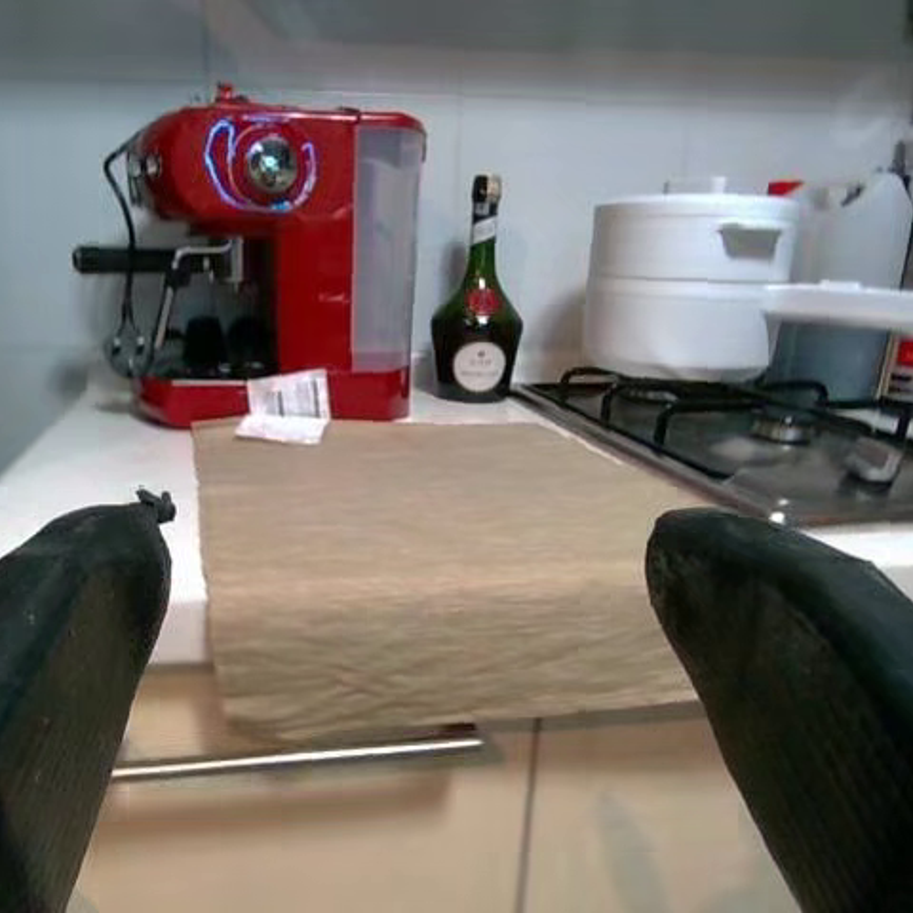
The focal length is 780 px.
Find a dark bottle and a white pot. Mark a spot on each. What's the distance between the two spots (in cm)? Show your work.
Dark bottle: at (474, 265), depth ≈ 82.7 cm
White pot: at (683, 265), depth ≈ 70.7 cm
Offset in the image plane ≈ 17.5 cm
Depth offset = 82.7 - 70.7 = 12.0 cm
Straight-line distance = √(offset in the image plane² + depth offset²) = √(17.5² + 12.0²) = 21.2 cm
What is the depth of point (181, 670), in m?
0.39
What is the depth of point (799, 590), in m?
0.07
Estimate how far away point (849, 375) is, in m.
0.82
